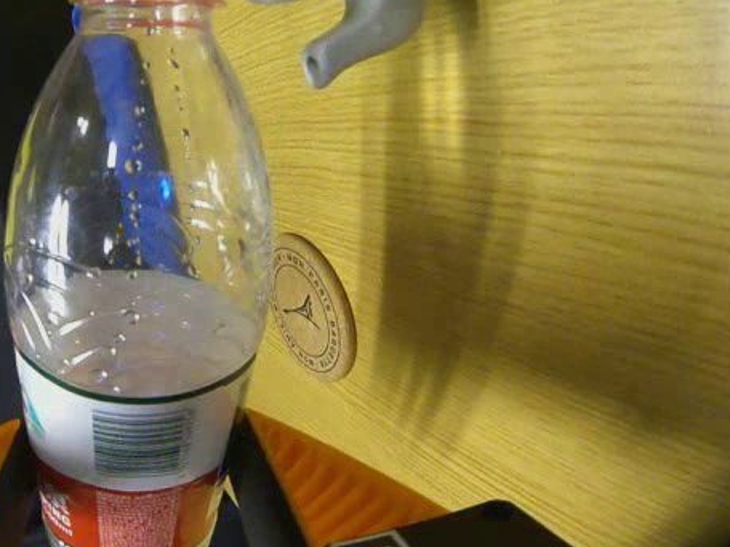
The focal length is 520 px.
Query: which one is more distant point (170, 74) or point (481, 45)
Result: That's point (481, 45).
Query: How far from the camera would you say point (393, 315) is in meters?
Result: Looks like 0.262 metres.
Query: How much farther away does point (45, 31) sit than point (168, 330) in meters?
Result: 0.369 metres, approximately.
Query: 0.2 metres: is point (184, 255) farther than that from the camera?
Result: nope
